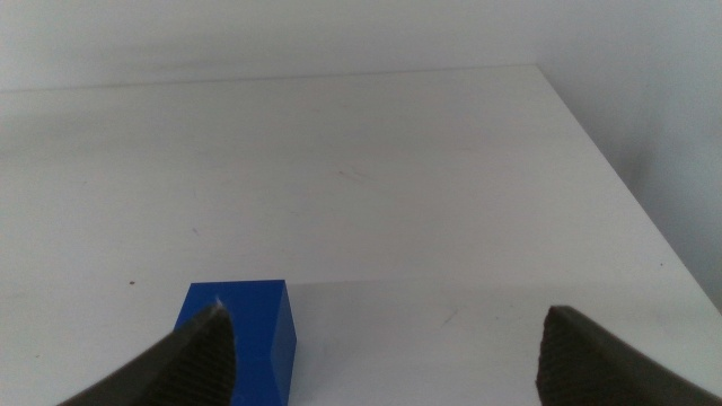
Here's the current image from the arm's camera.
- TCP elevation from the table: 0.160 metres
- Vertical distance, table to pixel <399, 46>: 0.029 metres
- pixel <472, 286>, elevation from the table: 0.000 metres
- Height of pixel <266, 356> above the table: 0.054 metres
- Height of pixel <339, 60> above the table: 0.016 metres
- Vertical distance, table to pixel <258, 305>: 0.056 metres
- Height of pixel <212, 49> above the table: 0.037 metres
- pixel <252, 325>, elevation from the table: 0.056 metres
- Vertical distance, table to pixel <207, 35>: 0.054 metres
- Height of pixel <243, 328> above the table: 0.056 metres
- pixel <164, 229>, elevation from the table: 0.000 metres
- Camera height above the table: 0.258 metres
